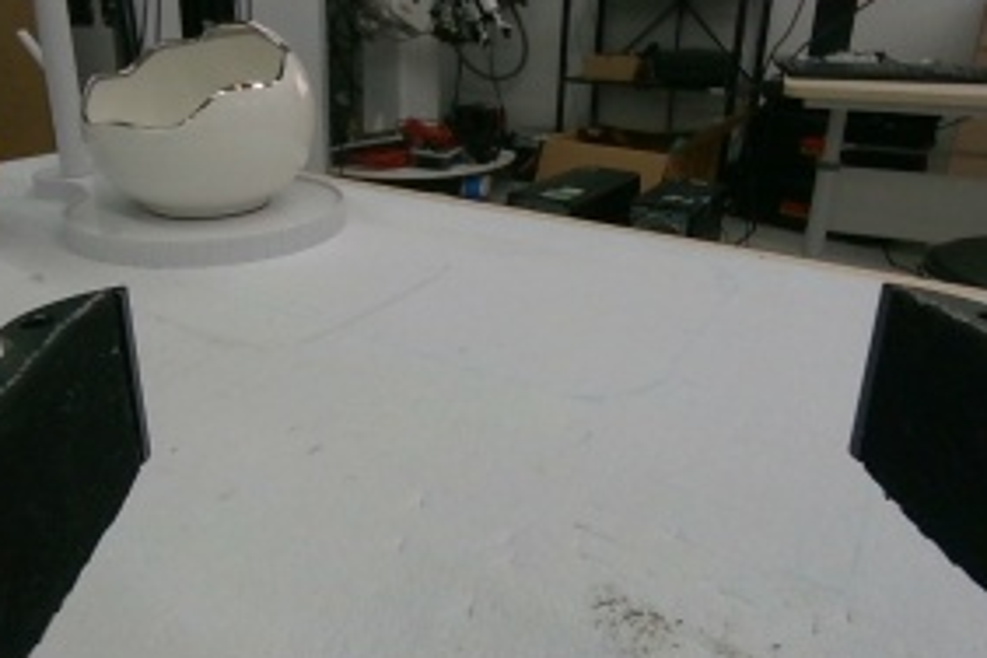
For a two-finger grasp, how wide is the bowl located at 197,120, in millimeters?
123 mm
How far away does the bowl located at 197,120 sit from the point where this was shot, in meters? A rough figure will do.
0.39 m
